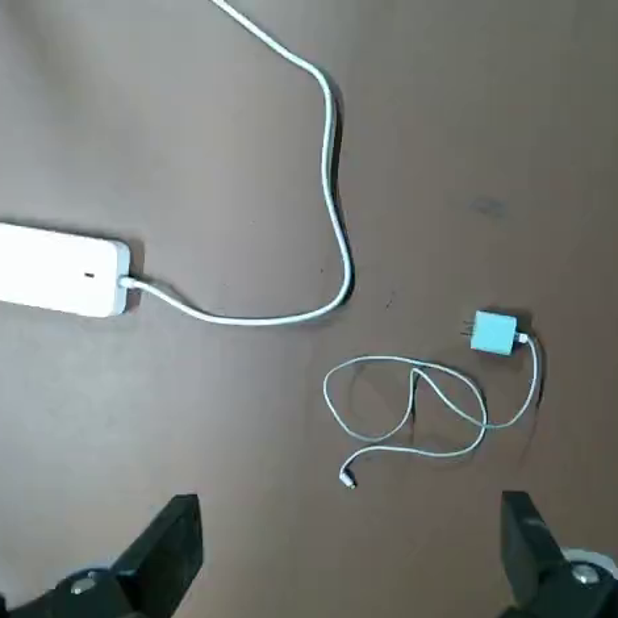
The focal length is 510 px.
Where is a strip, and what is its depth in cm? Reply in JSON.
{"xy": [45, 268], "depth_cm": 57.3}
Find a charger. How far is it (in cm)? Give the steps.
Position in the image: (495, 334)
Endpoints: (473, 328), (518, 337)
Apparent size = √((518 − 473)² + (337 − 328)²) = 46 px
Physical size ≈ 5.0 cm
Depth = focal length × physical size / apparent size = 510 × 5.0 / 46 = 55.4 cm
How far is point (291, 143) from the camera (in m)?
0.569
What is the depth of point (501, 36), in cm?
54.2
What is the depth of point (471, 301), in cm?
57.8
